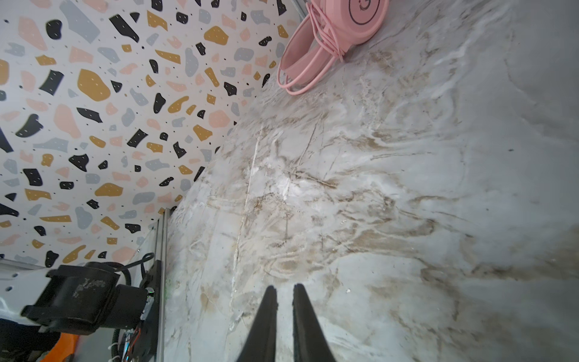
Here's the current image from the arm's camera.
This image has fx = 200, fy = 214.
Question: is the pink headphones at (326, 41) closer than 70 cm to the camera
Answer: Yes

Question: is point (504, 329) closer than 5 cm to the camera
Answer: No

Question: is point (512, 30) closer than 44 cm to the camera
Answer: Yes

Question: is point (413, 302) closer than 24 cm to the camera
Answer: Yes

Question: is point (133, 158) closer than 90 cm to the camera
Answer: Yes

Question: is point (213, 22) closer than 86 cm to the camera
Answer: Yes

